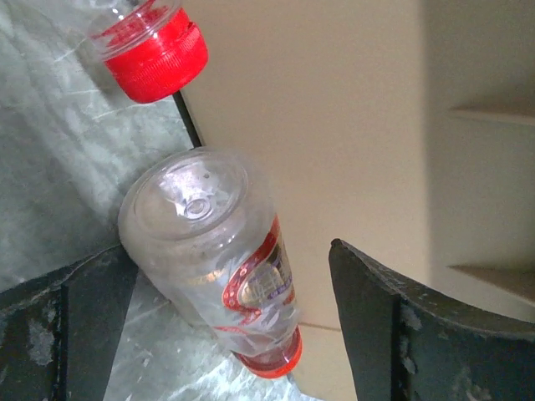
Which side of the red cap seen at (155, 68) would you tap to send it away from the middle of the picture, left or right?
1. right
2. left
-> 1. right
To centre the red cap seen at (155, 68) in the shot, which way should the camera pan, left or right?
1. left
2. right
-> 1. left
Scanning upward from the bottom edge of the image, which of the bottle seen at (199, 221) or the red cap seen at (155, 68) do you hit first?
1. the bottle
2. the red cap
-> 1. the bottle
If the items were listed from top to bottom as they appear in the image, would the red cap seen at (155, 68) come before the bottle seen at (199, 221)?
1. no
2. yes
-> 2. yes
